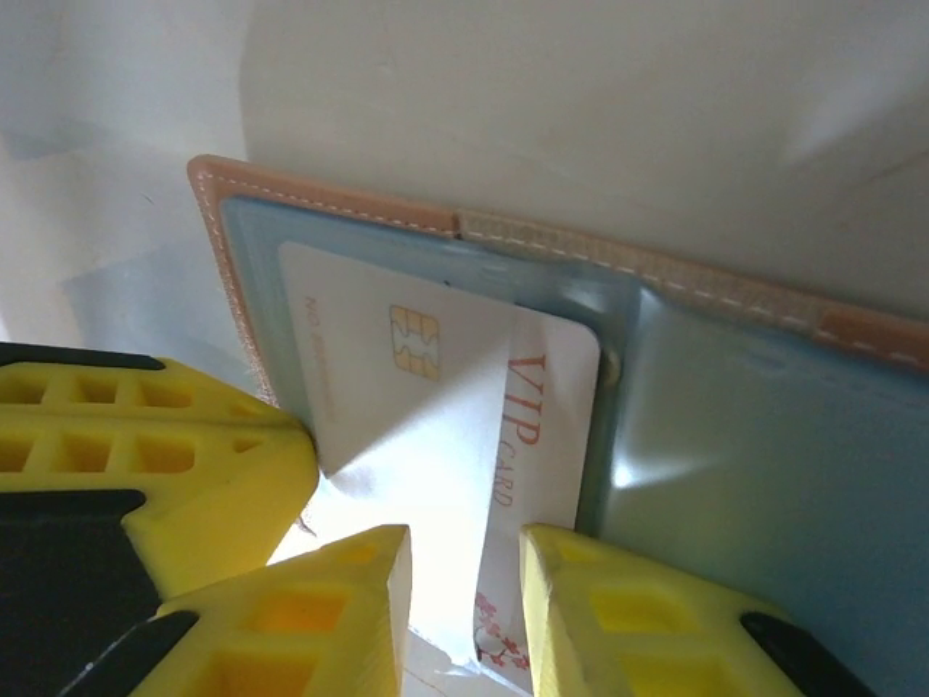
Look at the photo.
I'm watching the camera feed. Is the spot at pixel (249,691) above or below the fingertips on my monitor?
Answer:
Below.
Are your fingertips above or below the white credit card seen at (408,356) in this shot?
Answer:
Below.
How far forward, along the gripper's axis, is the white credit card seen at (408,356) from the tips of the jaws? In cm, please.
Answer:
1.2cm.
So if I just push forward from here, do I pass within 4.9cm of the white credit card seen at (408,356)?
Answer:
Yes.
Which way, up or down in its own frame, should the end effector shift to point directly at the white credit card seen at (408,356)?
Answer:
Up.
